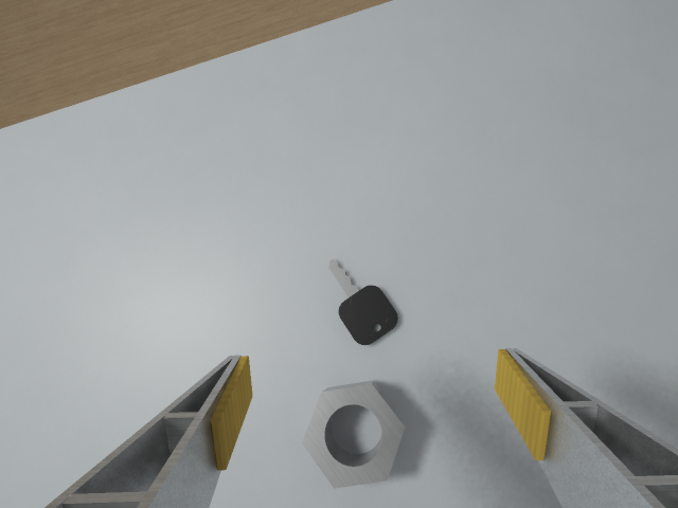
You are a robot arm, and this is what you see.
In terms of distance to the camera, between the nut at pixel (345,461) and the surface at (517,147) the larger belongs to the surface at (517,147).
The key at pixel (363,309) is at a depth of 19.9 centimetres.
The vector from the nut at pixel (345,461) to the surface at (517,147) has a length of 17.7 centimetres.
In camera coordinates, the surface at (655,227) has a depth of 19.4 centimetres.
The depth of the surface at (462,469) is 18.1 centimetres.
